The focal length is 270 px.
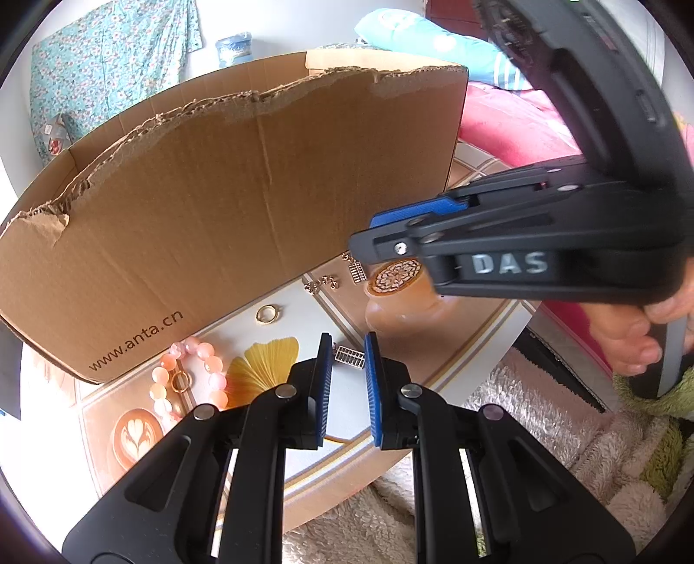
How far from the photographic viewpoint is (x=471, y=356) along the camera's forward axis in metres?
0.12

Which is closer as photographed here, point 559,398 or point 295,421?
point 295,421

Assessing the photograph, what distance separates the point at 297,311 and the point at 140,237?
0.297 feet

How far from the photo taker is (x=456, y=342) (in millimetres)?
130

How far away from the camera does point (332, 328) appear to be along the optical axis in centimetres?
13.8

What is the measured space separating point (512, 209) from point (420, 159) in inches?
3.95

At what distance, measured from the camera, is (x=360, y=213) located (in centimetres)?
15.4

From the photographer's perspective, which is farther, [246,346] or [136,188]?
[246,346]

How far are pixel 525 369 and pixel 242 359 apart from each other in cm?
17.2

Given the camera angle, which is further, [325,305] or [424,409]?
[325,305]

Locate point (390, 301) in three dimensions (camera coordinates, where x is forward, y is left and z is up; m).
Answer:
(0.147, -0.022, -0.013)

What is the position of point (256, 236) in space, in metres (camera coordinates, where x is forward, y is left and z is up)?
(0.120, 0.044, 0.019)

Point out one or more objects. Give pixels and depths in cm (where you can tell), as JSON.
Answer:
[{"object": "fluffy rug", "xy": [521, 412], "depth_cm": 11.5}, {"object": "pink bead bracelet", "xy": [191, 373]}]

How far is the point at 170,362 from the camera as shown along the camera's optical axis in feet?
0.39

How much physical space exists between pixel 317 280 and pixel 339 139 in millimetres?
81

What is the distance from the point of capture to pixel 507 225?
6.5 centimetres

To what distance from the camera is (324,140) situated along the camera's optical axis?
105 millimetres

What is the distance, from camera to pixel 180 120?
63 mm
